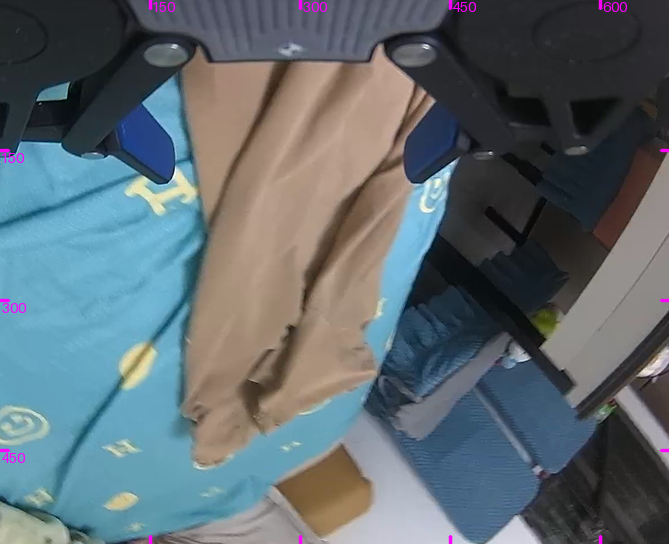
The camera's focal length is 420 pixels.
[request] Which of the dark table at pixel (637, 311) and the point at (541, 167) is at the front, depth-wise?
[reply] The dark table at pixel (637, 311)
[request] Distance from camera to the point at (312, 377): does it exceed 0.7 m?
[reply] Nope
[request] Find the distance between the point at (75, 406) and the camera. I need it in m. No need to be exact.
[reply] About 0.4 m
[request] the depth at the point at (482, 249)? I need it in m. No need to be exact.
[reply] About 1.8 m
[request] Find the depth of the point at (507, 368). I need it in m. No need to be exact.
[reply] About 1.5 m
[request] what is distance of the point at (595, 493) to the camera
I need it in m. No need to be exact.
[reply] About 1.4 m
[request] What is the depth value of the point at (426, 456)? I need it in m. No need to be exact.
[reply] About 1.3 m
